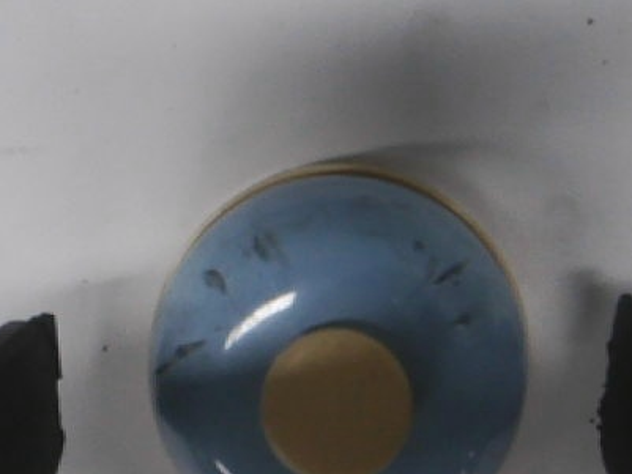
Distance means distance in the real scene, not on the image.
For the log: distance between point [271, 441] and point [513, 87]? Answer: 7.8cm.
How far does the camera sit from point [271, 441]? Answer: 10.4cm.
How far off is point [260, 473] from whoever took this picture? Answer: 11.1cm.
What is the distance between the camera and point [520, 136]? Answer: 14.1cm.
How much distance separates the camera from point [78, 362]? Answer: 14.9cm.
